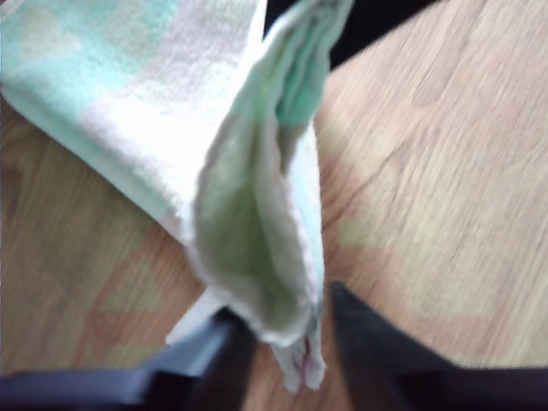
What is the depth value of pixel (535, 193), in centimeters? I'd estimate 17.0 cm.
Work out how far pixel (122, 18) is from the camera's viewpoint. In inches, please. Maybe 8.1 in.
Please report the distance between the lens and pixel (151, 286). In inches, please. 7.3 in, roughly.
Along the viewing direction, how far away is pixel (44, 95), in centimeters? It's 19.0 cm away.
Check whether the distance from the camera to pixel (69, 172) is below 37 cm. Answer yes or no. Yes.
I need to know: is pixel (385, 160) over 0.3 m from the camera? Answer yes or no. No.
